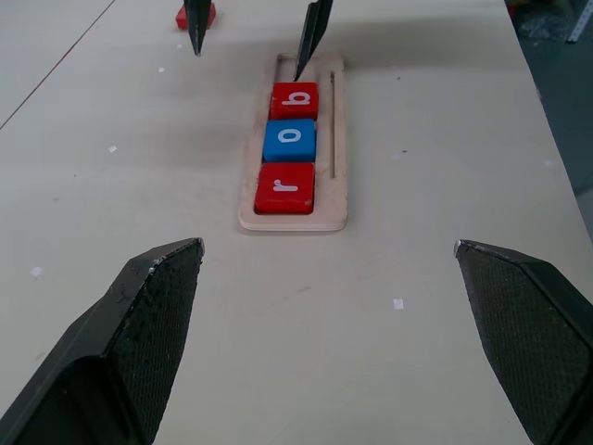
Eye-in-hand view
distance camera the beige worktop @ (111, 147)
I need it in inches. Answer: 9.3 inches
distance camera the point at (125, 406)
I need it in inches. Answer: 2.4 inches
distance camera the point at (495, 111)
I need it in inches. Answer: 9.3 inches
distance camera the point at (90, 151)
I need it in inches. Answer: 9.3 inches
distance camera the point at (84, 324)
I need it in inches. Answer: 2.4 inches
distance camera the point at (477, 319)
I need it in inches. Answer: 3.7 inches
